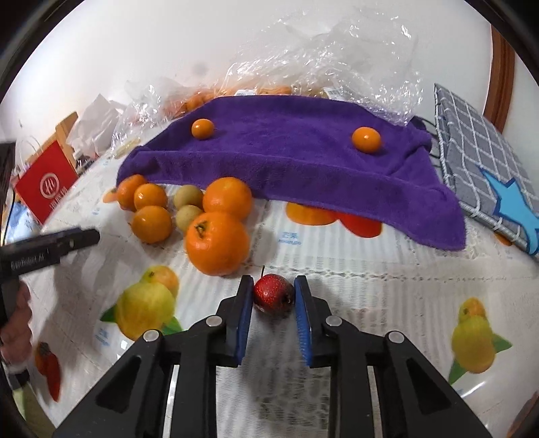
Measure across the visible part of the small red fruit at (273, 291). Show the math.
Real span: about 2.2 cm
Edges: (266, 313), (279, 275)
Span in the image = sqrt((279 - 266)^2 + (313 - 275)^2) = 40 px
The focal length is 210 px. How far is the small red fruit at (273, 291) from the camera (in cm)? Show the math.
Distance = focal length * real span / span in the image = 210 * 2.2 / 40 = 11.6 cm
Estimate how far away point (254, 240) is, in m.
0.15
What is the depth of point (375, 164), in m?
0.20
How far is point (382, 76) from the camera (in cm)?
22.7
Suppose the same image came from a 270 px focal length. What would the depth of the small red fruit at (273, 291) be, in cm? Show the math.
Distance = focal length * real span / span in the image = 270 * 2.2 / 40 = 14.8 cm
